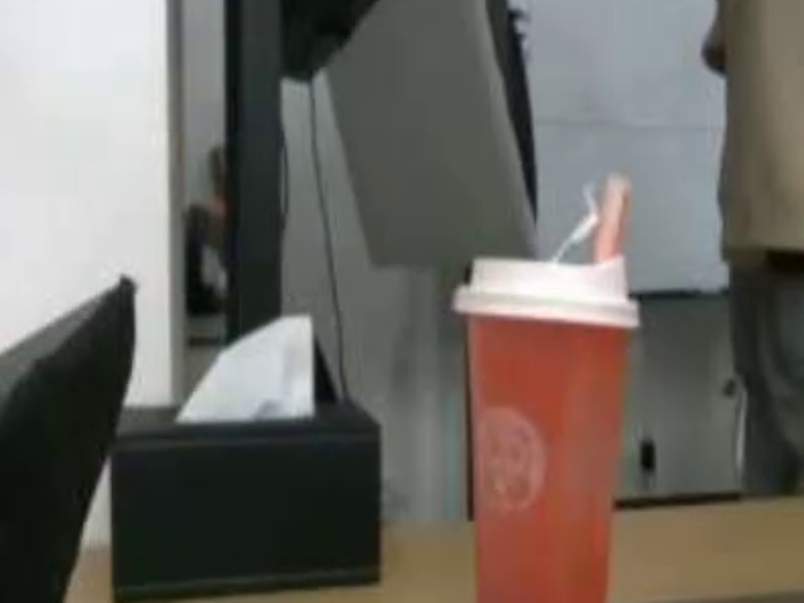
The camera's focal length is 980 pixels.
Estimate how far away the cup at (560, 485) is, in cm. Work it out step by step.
Physical size ≈ 6.8 cm
Opposite edges: (473, 491), (616, 482)
Apparent size = √((616 − 473)² + (491 − 482)²) = 143 px
Distance from the camera = focal length × physical size ÷ apparent size = 980 × 6.8 ÷ 143 = 46.6 cm
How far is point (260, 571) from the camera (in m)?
0.719
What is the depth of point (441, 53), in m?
1.834
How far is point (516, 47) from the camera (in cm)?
197.6
